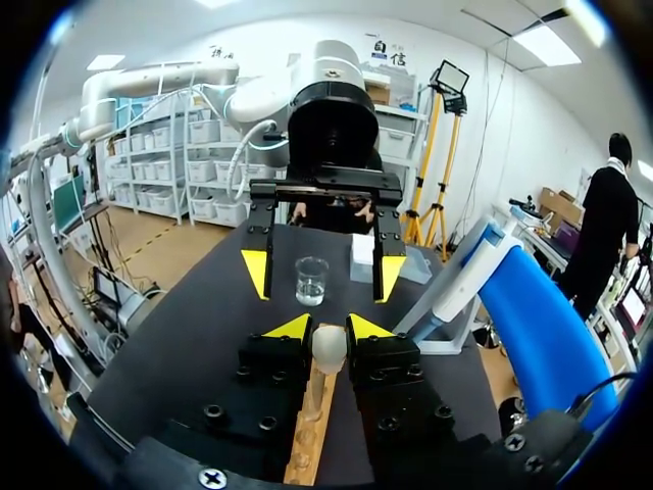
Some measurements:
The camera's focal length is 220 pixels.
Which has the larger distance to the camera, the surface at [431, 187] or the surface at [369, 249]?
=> surface at [431, 187]
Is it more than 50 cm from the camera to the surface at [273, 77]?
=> Nope
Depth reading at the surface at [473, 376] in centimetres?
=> 27.2
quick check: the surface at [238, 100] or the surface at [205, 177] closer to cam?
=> surface at [238, 100]
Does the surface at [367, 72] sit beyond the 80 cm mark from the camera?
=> Yep
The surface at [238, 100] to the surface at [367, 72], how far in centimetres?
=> 170.0
